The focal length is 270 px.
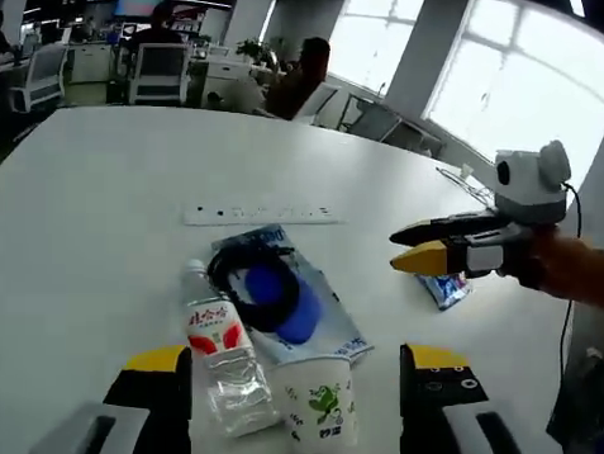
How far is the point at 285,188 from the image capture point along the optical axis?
1.748 ft

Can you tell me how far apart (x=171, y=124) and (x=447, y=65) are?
2.81 meters

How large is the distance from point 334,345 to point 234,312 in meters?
0.12

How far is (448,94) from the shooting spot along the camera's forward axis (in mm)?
2239

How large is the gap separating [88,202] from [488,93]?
2.90 metres

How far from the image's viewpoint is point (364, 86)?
326.5 cm

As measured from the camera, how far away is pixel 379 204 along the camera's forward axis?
62.3 cm

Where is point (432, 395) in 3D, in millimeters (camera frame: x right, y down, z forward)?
(43, 55, 68)

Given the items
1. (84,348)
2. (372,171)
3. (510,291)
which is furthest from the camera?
(372,171)

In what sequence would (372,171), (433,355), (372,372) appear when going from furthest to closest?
(372,171)
(372,372)
(433,355)

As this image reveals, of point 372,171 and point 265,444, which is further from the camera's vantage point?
point 372,171

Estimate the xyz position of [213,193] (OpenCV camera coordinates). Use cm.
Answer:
(-15.2, -5.8, 44.0)

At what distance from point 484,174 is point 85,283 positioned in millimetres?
2651

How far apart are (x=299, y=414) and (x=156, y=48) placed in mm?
2375

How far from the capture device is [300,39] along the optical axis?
4466mm

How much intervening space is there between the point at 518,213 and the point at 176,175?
509 millimetres

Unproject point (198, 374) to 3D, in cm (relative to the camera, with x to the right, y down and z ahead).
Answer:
(-9.6, 13.6, 20.6)

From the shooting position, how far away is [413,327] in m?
0.34

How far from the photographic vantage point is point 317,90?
157.7cm

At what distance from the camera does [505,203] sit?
0.20 meters

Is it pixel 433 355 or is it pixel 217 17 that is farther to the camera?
pixel 217 17

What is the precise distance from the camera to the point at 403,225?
23.02 inches

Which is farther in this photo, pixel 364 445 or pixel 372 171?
pixel 372 171
